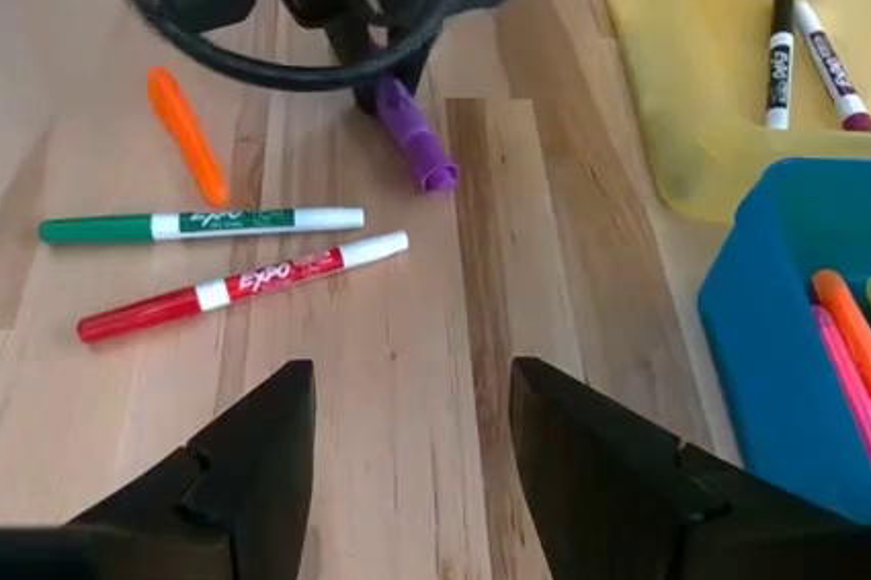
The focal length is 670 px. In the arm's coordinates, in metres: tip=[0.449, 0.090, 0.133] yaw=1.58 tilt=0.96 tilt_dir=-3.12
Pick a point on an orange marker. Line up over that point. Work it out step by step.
Orange marker: at (187, 134)
Going straight down, the gripper lands at: (401, 558)
Error right in the image: about -0.094 m
Error up in the image: about 0.182 m
Image right, in the arm's axes = (cos(yaw), sin(yaw)) = (cos(1.58), sin(1.58)) = (-0.009, 1.000)
Image up, in the arm's axes = (-sin(yaw), cos(yaw)) = (-1.000, -0.009)
Move = error right * image right + error up * image up = -0.094 * (-0.009, 1.000) + 0.182 * (-1.000, -0.009) = (-0.181, -0.096) m
Goal = tip + move = (0.449, 0.090) + (-0.181, -0.096) = (0.268, -0.006) m
Length of the move = sqrt((-0.181)^2 + (-0.096)^2) = 0.205 m
Lined up to begin with (within 0.02 m)? 0.205 >= 0.02, so no
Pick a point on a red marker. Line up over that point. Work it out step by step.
Red marker: at (242, 285)
Going straight down, the gripper lands at: (401, 558)
Error right in the image: about -0.060 m
Error up in the image: about 0.100 m
Image right, in the arm's axes = (cos(yaw), sin(yaw)) = (cos(1.58), sin(1.58)) = (-0.009, 1.000)
Image up, in the arm's axes = (-sin(yaw), cos(yaw)) = (-1.000, -0.009)
Move = error right * image right + error up * image up = -0.060 * (-0.009, 1.000) + 0.100 * (-1.000, -0.009) = (-0.099, -0.061) m
Goal = tip + move = (0.449, 0.090) + (-0.099, -0.061) = (0.350, 0.029) m
Length of the move = sqrt((-0.099)^2 + (-0.061)^2) = 0.116 m
Lined up to begin with (within 0.02 m)? 0.116 >= 0.02, so no
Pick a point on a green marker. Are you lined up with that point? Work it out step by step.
Green marker: at (201, 226)
Going straight down, the gripper lands at: (401, 558)
Error right in the image: about -0.081 m
Error up in the image: about 0.129 m
Image right, in the arm's axes = (cos(yaw), sin(yaw)) = (cos(1.58), sin(1.58)) = (-0.009, 1.000)
Image up, in the arm's axes = (-sin(yaw), cos(yaw)) = (-1.000, -0.009)
Move = error right * image right + error up * image up = -0.081 * (-0.009, 1.000) + 0.129 * (-1.000, -0.009) = (-0.128, -0.082) m
Goal = tip + move = (0.449, 0.090) + (-0.128, -0.082) = (0.321, 0.008) m
Length of the move = sqrt((-0.128)^2 + (-0.082)^2) = 0.152 m
Lined up (within 0.02 m)? 0.152 >= 0.02, so no
